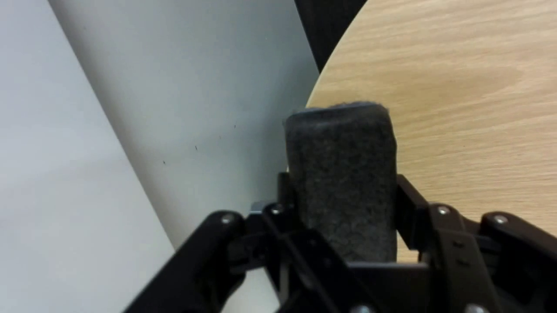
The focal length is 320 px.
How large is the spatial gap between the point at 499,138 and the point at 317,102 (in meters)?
0.157

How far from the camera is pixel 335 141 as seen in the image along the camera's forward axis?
0.480ft

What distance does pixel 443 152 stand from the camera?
11.24 inches

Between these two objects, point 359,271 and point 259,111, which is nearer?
point 359,271

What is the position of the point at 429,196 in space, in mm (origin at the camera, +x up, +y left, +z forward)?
(-37, -141, 303)

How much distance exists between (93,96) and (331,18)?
0.840m

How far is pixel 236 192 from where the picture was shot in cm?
40.4

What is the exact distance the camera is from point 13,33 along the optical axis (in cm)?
21.1

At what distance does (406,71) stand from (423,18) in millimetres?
42

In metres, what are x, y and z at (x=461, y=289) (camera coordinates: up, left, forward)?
(-0.031, -0.042, 0.075)

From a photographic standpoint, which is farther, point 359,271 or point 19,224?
point 19,224

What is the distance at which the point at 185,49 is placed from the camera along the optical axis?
0.392 metres

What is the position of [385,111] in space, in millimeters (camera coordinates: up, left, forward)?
(21, -48, 148)

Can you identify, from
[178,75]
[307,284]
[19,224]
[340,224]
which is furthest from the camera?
[178,75]

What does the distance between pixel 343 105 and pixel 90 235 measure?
191 millimetres

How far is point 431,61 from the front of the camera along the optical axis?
26.3cm

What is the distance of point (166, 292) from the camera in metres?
0.083

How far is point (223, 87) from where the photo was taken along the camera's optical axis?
1.473 ft

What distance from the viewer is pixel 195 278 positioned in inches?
3.46

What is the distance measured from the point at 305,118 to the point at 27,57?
0.199m

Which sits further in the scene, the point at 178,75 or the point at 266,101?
the point at 266,101

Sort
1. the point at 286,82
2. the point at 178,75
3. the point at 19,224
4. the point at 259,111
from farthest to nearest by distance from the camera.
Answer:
1. the point at 286,82
2. the point at 259,111
3. the point at 178,75
4. the point at 19,224
